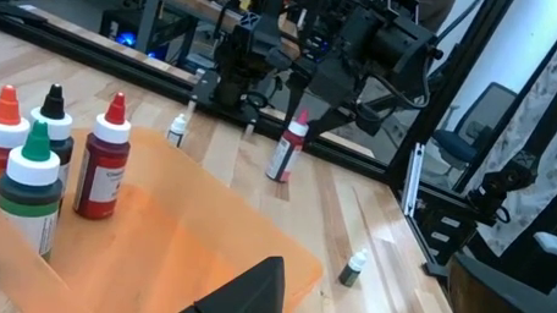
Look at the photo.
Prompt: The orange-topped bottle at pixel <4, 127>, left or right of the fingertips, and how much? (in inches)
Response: 9.4 inches left

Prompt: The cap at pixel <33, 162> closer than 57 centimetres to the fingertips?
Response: Yep

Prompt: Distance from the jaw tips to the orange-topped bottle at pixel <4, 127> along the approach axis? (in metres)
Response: 0.175 metres

